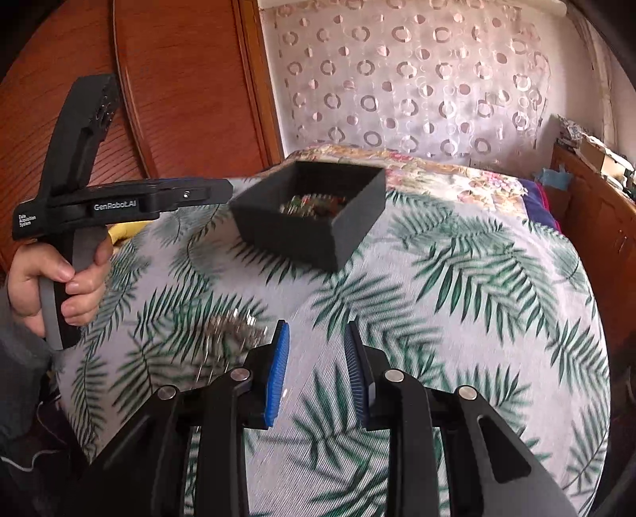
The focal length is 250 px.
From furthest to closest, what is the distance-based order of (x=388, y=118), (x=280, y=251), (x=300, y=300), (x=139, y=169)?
(x=388, y=118) > (x=139, y=169) > (x=280, y=251) > (x=300, y=300)

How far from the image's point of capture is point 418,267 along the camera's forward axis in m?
0.212

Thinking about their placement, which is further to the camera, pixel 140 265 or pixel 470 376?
pixel 140 265

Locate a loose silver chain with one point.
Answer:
(234, 322)

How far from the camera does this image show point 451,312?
171 millimetres

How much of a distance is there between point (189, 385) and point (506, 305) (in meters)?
0.267

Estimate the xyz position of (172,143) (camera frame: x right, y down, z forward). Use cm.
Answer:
(-59.2, -51.0, 77.9)

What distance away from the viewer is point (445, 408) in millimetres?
64

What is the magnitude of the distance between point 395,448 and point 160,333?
225 mm

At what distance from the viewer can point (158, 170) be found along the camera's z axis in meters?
0.763

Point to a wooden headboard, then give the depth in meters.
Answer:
(179, 80), 0.672 meters

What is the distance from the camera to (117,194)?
0.308 feet

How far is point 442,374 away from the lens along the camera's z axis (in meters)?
0.137

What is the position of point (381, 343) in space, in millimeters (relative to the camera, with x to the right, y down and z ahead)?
(45, 53, 164)

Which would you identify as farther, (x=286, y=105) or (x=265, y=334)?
(x=286, y=105)

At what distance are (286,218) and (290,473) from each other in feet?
0.625

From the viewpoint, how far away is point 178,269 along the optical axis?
263mm

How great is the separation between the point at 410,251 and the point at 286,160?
127.4 cm

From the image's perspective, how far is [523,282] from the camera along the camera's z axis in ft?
0.572
